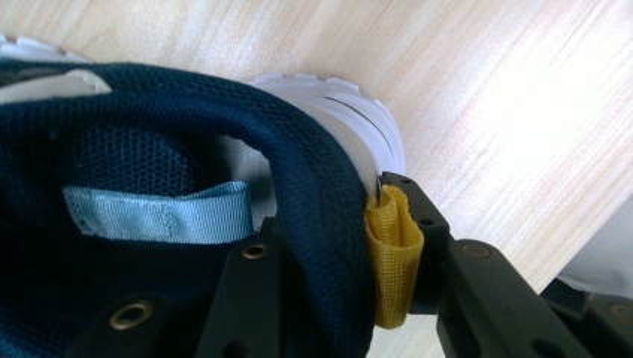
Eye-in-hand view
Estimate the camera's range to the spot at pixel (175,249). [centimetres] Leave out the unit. 9.9
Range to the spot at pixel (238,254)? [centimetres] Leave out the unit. 7.3
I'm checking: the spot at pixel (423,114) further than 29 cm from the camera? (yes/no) no
